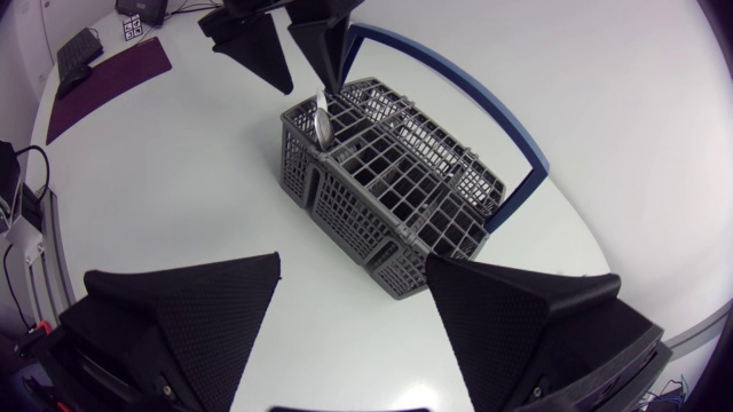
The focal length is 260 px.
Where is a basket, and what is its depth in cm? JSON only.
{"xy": [401, 193], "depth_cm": 23.3}
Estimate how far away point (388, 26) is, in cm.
66.3
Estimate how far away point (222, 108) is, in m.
0.38
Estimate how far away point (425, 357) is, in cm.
25.5
